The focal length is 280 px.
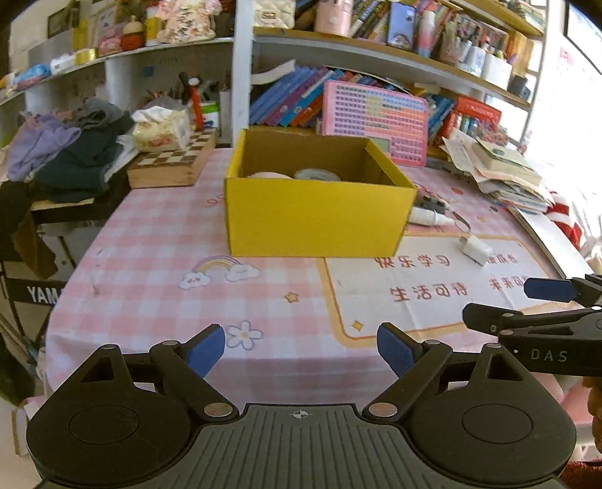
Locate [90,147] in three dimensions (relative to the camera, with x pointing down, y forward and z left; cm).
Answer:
(-25.5, 45.8, 47.0)

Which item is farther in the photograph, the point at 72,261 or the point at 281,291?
the point at 72,261

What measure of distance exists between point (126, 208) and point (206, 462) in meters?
0.521

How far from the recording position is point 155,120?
1.630 feet

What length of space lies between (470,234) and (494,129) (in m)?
0.575

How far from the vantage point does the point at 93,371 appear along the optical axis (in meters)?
0.069

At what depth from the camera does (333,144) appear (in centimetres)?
48.4

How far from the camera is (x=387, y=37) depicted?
55.7 centimetres

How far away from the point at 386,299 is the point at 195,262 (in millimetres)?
256

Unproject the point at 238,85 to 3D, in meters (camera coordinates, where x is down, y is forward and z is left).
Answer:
(-0.431, 0.582, 0.155)

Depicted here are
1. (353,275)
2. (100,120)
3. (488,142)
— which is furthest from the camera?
(488,142)

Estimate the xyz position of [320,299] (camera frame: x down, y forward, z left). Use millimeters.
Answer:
(45, 336, -22)

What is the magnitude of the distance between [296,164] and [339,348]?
35.4 cm

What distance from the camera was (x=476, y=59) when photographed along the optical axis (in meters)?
0.528

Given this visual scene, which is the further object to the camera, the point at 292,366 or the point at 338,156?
the point at 338,156

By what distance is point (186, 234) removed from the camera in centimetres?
40.1

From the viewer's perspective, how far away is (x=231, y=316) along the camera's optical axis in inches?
11.93

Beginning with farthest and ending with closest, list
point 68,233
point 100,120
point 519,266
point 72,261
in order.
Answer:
point 72,261
point 68,233
point 100,120
point 519,266

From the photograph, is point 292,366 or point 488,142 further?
point 488,142

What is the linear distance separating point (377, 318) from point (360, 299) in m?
0.034

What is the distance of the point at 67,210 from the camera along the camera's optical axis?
0.432m

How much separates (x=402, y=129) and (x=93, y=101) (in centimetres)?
84.5

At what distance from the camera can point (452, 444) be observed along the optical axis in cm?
4.4
